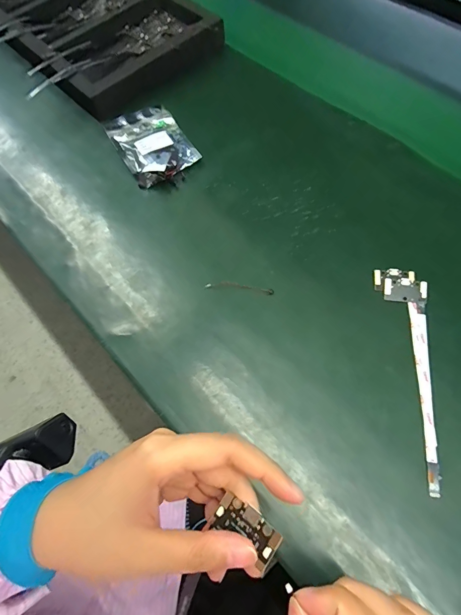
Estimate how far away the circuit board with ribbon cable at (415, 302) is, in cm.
29.1
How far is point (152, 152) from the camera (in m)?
0.41
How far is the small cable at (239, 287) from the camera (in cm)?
33.6
